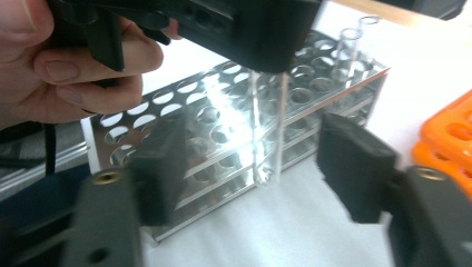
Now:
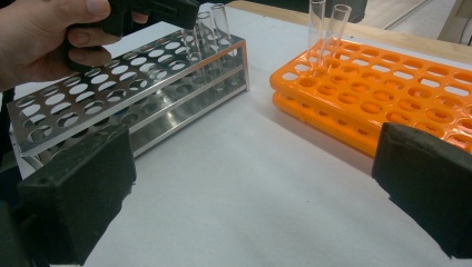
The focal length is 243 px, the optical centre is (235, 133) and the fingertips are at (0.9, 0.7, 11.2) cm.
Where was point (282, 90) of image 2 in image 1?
[431, 143]
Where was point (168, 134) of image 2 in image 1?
[247, 188]
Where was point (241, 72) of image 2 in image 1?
[366, 106]
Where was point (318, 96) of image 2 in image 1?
out of view
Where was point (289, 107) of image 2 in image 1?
[437, 169]
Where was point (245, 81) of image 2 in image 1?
[367, 115]
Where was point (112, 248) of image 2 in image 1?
out of view
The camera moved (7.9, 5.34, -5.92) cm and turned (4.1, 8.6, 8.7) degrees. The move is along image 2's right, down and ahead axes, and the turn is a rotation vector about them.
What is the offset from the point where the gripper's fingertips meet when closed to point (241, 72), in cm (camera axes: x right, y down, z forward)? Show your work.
In image 1: (366, 106)
Lens distortion: small
Without the rotation = (366, 106) rotated by (-4.1, -8.6, -8.7) degrees = (318, 109)
Disparity in x = 318 - 241 = 77 px
Pixels from centre = 318 - 235 = 83 px
Depth = (focal length * move right - pixels from centre * move ahead) / disparity = (243 * 7.9 - 83 * (-5.92)) / 77 = (1919.7 - (-491.36)) / 77 = 2411.06 / 77 = 31.3 cm
Right of the camera = (x - centre x) * depth / focal length = (241 - 235) * 31.3 / 243 = 0.8 cm
Down from the camera = (y - centre y) * depth / focal length = (72 - 133) * 31.3 / 243 = -7.9 cm
From the fingertips = (right, down, depth) - fingertips = (0.8, -7.9, 31.3) - (0.9, 0.7, 11.2) = (-0.1, -8.6, 20.1) cm
Between the fingers? no
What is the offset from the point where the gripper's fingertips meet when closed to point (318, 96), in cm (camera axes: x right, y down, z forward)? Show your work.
In image 1: out of view, so can't triangulate
Depth by eye ≈ 23.4 cm
Right of the camera = (x - centre x) * depth / focal length = (318 - 235) * 23.4 / 243 = 8.0 cm
Down from the camera = (y - centre y) * depth / focal length = (96 - 133) * 23.4 / 243 = -3.6 cm
From the fingertips = (right, down, depth) - fingertips = (8.0, -3.6, 23.4) - (0.9, 0.7, 11.2) = (7.1, -4.3, 12.2) cm
Between the fingers? no
